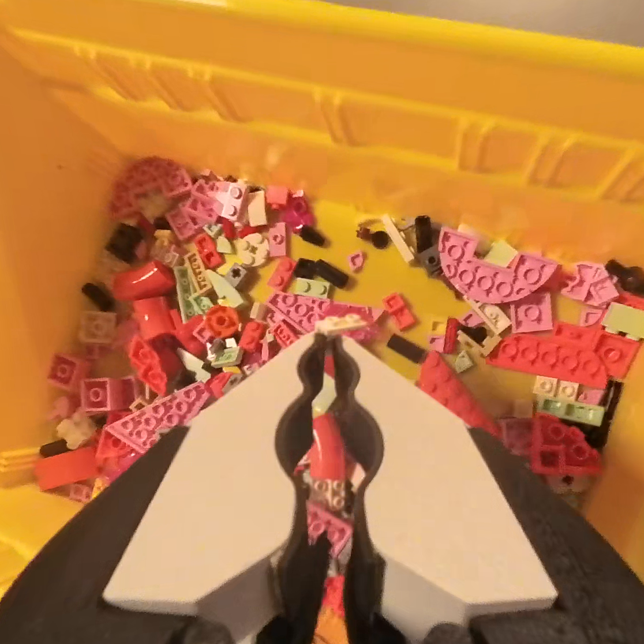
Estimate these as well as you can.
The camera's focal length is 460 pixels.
(1) The surface at (158, 244) closer than the surface at (579, 126)? Answer in JSON.
Solution: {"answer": false}
(2) The surface at (55, 36) to the surface at (28, 7), how far? Give it in meters. Answer in JSON.
Solution: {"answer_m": 0.012}
(3) From this vantage point, how far off is the surface at (580, 74)? Give it in meters. Answer in JSON.
Solution: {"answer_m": 0.119}
(4) Please report the distance between the lens and the surface at (410, 273). Give it in meters. Answer in JSON.
Solution: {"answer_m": 0.217}
(5) Tell me how far it is between the surface at (410, 273) and the surface at (59, 347). Give it in meters. Answer in JSON.
Solution: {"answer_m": 0.182}
(6) How far apart are the surface at (580, 74) and the surface at (579, 126) in real space, point to point? Give it in meters. Answer in JSON.
Solution: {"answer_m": 0.018}
